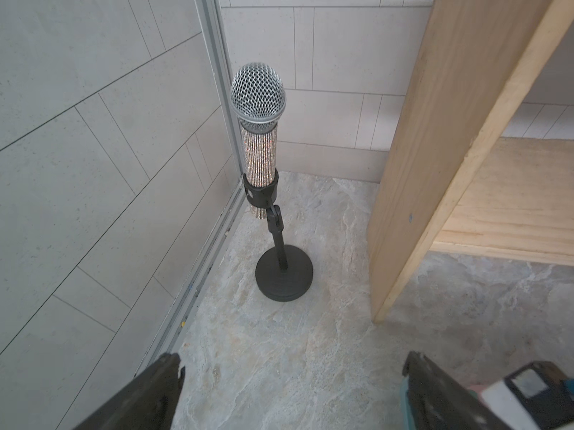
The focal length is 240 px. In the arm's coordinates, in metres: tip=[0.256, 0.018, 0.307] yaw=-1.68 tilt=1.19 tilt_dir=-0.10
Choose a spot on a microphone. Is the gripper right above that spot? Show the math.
Microphone: pixel (257, 96)
Going straight down, the gripper lands at: (299, 427)
Error right in the picture ≈ -0.034 m
Error up in the picture ≈ 0.204 m
Picture right, in the arm's axes = (cos(yaw), sin(yaw)) = (cos(-1.68), sin(-1.68)) = (-0.109, -0.994)
Picture up, in the arm's axes = (-sin(yaw), cos(yaw)) = (0.994, -0.109)
Move = error right * picture right + error up * picture up = -0.034 * (-0.109, -0.994) + 0.204 * (0.994, -0.109) = (0.206, 0.012) m
Target = tip + move = (0.256, 0.018) + (0.206, 0.012) = (0.462, 0.030) m
Distance to move = sqrt(0.206^2 + 0.012^2) = 0.206 m
Lined up (within 0.02 m)? 0.206 >= 0.02, so no
